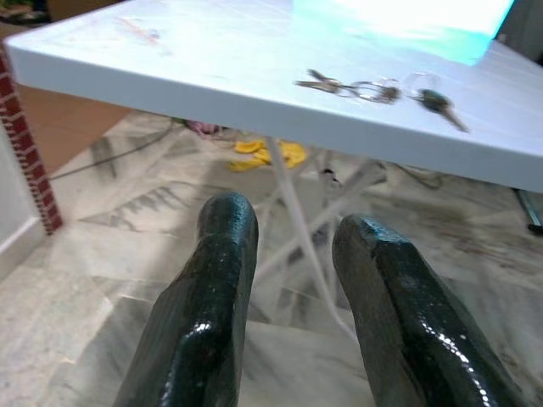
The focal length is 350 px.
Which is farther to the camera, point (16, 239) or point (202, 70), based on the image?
point (16, 239)

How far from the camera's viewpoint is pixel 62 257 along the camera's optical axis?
1038 mm

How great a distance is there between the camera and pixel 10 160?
917mm

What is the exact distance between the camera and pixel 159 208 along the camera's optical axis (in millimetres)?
1254

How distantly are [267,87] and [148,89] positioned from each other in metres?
0.127

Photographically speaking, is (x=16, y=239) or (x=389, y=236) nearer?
(x=389, y=236)

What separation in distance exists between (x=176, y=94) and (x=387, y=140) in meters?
0.225

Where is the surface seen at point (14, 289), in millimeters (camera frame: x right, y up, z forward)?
(-712, -235, 941)

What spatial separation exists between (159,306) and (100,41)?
0.457 meters

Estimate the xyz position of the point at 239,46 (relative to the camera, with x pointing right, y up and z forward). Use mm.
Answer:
(-49, 219, 479)

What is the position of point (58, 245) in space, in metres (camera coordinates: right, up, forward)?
(-0.674, -0.130, 1.068)

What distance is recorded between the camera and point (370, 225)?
0.290ft

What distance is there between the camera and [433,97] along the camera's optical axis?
40.4cm

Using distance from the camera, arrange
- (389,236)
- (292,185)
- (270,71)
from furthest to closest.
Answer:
1. (292,185)
2. (270,71)
3. (389,236)

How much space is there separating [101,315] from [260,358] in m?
0.442

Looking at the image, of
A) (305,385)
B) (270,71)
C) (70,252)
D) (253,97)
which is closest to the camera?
(253,97)

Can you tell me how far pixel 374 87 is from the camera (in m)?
0.424

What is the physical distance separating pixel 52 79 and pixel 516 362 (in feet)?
4.137

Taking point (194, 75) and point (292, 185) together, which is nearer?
point (194, 75)

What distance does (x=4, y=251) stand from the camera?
943 mm

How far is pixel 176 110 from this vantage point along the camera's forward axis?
0.369m

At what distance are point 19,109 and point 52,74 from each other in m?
0.678

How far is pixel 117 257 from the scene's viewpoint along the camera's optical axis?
1.066m
